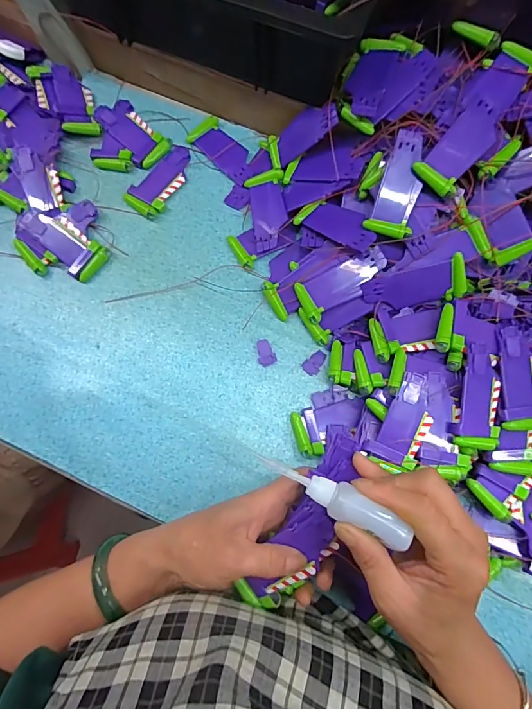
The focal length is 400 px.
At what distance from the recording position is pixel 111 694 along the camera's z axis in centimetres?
21.1

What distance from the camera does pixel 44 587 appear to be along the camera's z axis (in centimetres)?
34.1

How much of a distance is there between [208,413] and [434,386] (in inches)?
8.34

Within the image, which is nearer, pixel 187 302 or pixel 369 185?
pixel 369 185

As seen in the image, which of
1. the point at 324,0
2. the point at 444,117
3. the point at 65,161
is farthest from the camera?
the point at 65,161

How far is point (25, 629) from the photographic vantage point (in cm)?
31.7

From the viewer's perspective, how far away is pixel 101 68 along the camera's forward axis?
47.0cm

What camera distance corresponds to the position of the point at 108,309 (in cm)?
41.5

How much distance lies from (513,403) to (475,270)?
4.95 inches

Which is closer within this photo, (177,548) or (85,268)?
(177,548)

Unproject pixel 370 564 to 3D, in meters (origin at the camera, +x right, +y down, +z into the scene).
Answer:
(0.062, 0.126, 0.237)

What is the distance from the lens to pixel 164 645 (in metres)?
0.239

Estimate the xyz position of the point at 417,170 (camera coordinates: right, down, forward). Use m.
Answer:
(0.134, -0.163, 0.351)

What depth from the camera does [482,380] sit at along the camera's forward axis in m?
0.346

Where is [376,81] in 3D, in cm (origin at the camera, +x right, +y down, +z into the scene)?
(9.9, -24.7, 35.8)

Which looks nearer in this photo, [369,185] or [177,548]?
[177,548]

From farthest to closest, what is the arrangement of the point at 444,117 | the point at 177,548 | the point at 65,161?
1. the point at 65,161
2. the point at 444,117
3. the point at 177,548

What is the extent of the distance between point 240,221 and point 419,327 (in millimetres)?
218

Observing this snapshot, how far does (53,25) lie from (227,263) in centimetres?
31.3

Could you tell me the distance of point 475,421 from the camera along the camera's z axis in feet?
1.126

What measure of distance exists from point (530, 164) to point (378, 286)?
0.163 m

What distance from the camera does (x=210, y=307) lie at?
0.414m

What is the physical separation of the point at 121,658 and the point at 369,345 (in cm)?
30.0
